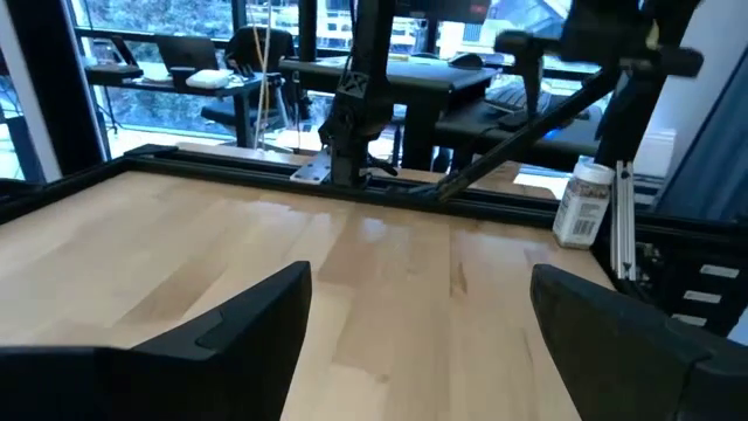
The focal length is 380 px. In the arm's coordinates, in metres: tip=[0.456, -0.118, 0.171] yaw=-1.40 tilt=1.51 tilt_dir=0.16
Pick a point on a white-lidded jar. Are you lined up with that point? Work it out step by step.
White-lidded jar: pixel (586, 199)
Going straight down, the gripper lands: below the image
Gap right in the image ~ 0.257 m
Gap up in the image ~ 0.343 m
Image right, in the arm's axes = (cos(yaw), sin(yaw)) = (cos(-1.40), sin(-1.40)) = (0.170, -0.985)
Image up, in the arm's axes = (-sin(yaw), cos(yaw)) = (0.985, 0.170)
Move = gap right * image right + gap up * image up = 0.257 * (0.170, -0.985) + 0.343 * (0.985, 0.170) = (0.382, -0.195) m
New position = tip + move = (0.456, -0.118) + (0.382, -0.195) = (0.838, -0.313) m
Distance to move = sqrt(0.382**2 + (-0.195)**2) = 0.429 m
Lined up (within 0.02 m)? 0.429 >= 0.02, so no
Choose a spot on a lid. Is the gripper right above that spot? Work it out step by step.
Lid: pixel (593, 173)
Going straight down, the gripper lands: below the image
Gap right in the image ~ 0.258 m
Gap up in the image ~ 0.349 m
Image right, in the arm's axes = (cos(yaw), sin(yaw)) = (cos(-1.40), sin(-1.40)) = (0.170, -0.985)
Image up, in the arm's axes = (-sin(yaw), cos(yaw)) = (0.985, 0.170)
Move = gap right * image right + gap up * image up = 0.258 * (0.170, -0.985) + 0.349 * (0.985, 0.170) = (0.388, -0.195) m
New position = tip + move = (0.456, -0.118) + (0.388, -0.195) = (0.844, -0.313) m
Distance to move = sqrt(0.388**2 + (-0.195)**2) = 0.434 m
Lined up (within 0.02 m)? 0.434 >= 0.02, so no
